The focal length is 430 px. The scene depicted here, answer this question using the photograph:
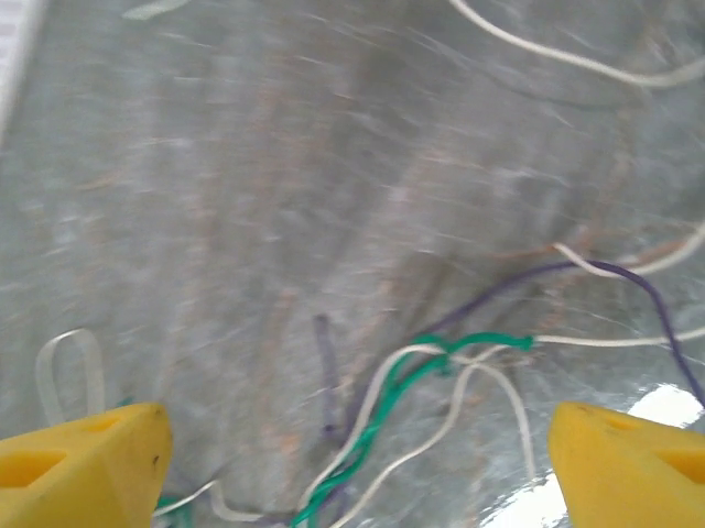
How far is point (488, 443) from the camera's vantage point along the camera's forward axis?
0.506ft

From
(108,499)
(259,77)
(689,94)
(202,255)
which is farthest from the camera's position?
(202,255)

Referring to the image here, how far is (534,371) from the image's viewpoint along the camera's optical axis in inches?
5.71

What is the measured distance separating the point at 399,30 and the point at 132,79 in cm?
12.8

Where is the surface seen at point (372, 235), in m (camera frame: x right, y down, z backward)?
(0.006, -0.009, -0.161)

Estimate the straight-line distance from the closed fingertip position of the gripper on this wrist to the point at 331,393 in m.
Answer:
0.09

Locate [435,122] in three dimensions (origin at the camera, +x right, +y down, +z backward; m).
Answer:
(0.027, -0.047, -0.147)

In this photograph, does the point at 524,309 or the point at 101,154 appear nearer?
the point at 524,309

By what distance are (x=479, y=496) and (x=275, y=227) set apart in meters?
0.13

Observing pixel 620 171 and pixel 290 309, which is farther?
pixel 290 309

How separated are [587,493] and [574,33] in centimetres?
12.4

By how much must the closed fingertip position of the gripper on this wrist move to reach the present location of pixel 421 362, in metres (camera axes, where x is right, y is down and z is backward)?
(0.024, 0.003, -0.067)

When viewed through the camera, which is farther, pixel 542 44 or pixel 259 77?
pixel 259 77

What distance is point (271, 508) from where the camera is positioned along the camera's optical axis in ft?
0.65

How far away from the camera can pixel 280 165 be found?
0.567 ft

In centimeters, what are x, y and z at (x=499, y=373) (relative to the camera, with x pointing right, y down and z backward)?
(5.0, 3.9, -15.0)

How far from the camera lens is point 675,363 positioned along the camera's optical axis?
0.13 meters

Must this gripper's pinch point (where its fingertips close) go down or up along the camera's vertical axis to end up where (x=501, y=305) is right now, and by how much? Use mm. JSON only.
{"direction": "up", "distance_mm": 20}

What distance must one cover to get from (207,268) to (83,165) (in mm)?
91

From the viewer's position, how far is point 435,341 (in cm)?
15.7

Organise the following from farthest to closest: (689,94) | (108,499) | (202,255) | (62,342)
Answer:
(62,342) → (202,255) → (689,94) → (108,499)

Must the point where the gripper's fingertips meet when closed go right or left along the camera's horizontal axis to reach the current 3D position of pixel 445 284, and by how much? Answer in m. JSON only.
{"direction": "right", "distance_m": 0.031}

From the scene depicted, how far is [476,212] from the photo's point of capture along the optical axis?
146 mm

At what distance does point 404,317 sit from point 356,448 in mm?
60

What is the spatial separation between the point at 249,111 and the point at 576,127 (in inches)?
4.77

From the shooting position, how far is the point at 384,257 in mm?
161

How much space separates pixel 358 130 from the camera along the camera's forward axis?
6.23 inches
